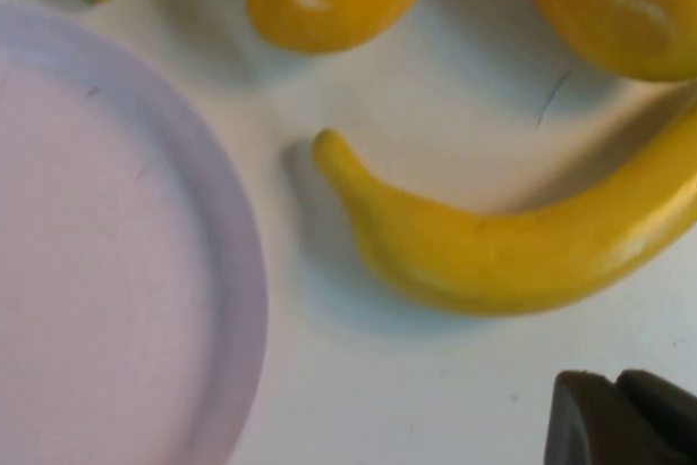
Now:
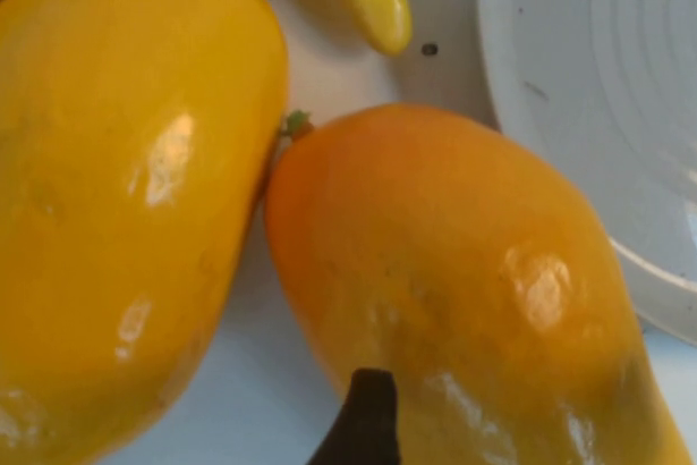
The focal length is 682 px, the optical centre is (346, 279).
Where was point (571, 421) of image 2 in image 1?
out of view
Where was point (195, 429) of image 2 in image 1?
[411, 74]
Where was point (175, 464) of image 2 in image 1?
[401, 101]
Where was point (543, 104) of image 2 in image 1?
out of view
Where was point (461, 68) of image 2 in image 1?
out of view
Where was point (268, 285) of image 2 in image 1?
out of view
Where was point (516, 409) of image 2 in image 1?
out of view
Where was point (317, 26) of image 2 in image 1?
out of view
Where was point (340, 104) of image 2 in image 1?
out of view
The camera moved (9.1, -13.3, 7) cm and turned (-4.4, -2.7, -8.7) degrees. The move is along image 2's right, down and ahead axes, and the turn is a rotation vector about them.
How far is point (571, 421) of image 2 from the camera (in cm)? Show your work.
Match in image 1: out of view, so can't triangulate
Estimated depth ≈ 11.8 cm
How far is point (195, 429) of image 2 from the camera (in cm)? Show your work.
Match in image 1: (411, 74)
Lens distortion: small
With the camera's turn undone = (411, 74) rotated by (4.4, 2.7, 8.7) degrees = (481, 29)
Parallax in y = 29 − 429 = -400 px
Pixels from centre = 29 − 279 = -250 px
Depth = (focal length × move down − pixels from centre × move ahead) ÷ parallax = (682 × (-13.3) − (-250) × 7) ÷ (-400) = (-9070.6 − (-1750)) ÷ (-400) = -7320.6 ÷ (-400) = 18.3 cm
